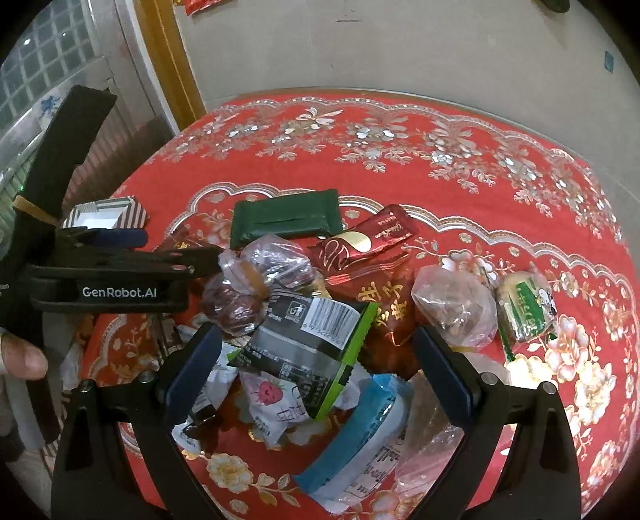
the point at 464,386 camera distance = 0.06 meters.
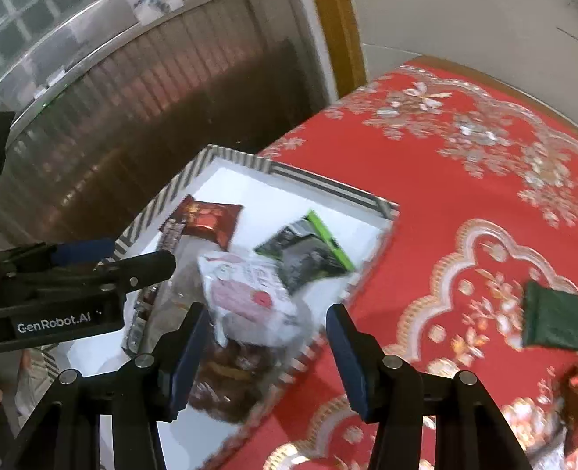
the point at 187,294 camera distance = 0.20 meters.
